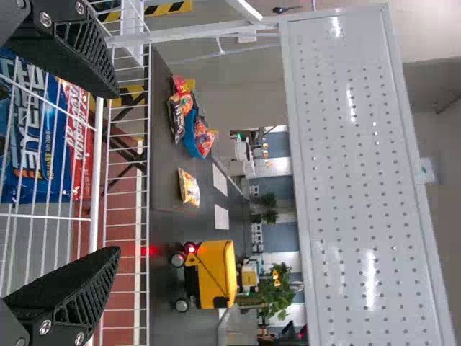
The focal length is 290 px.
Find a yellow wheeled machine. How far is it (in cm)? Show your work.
Pixel: (207, 261)
Edge pixels: (201, 243), (207, 308)
Size in pixels = sqrt((207 - 201)**2 + (308 - 243)**2) = 65 px
Real size ~ 73.2 cm
Depth = focal length * real size / size in pixels = 290 * 73.2 / 65 = 326.6 cm
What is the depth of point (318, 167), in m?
0.445
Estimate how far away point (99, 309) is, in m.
0.124
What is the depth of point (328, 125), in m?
0.455
